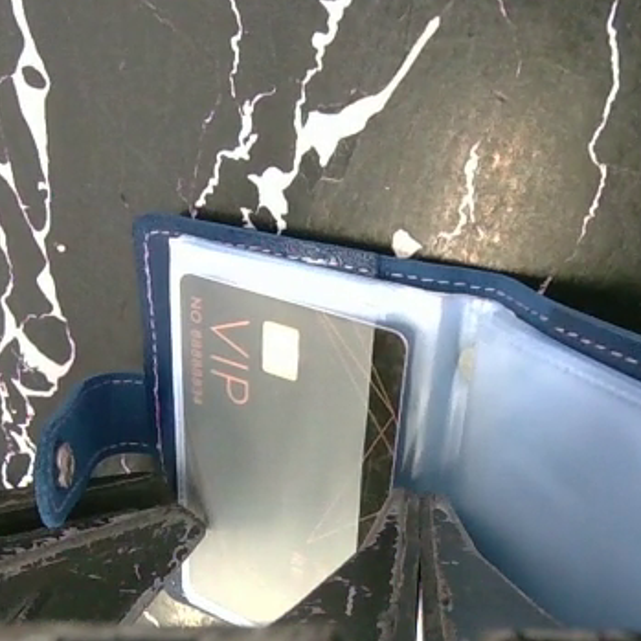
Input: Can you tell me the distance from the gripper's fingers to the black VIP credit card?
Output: approx. 1.4 inches
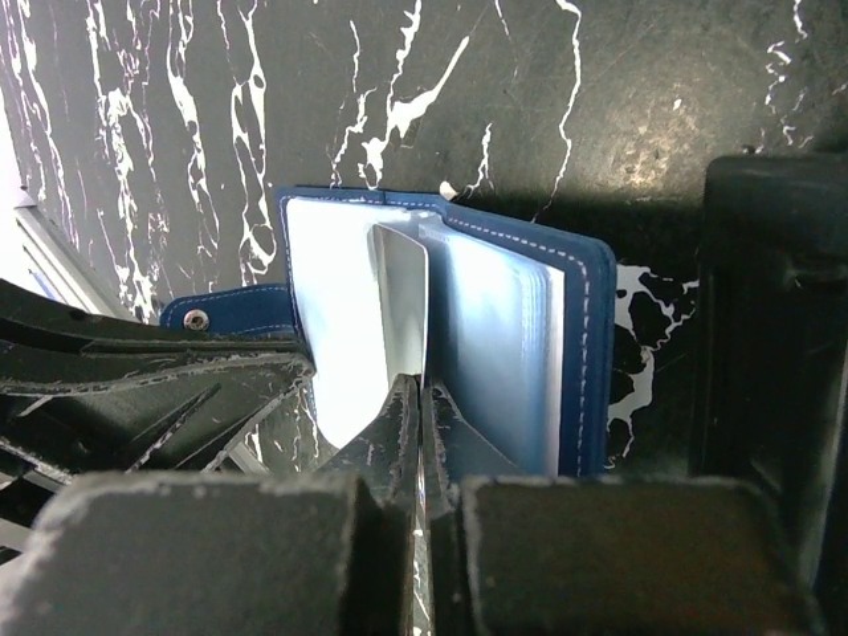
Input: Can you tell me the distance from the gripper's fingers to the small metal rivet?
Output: approx. 4.1 inches
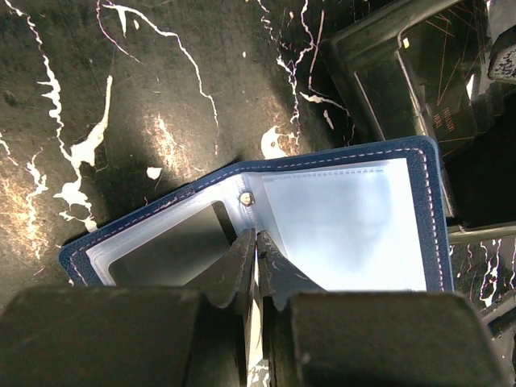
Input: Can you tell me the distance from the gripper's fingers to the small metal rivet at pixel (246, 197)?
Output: approx. 0.8 inches
